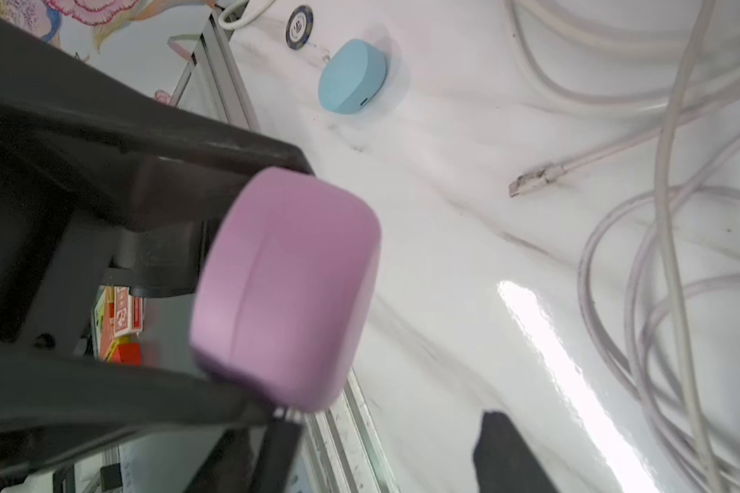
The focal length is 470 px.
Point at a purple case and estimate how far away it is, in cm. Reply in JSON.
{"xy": [291, 264], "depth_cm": 7.8}
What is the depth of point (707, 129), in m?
0.202
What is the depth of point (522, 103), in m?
0.270
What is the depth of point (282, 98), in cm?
46.4
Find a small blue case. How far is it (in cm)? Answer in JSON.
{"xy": [357, 68], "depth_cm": 34.7}
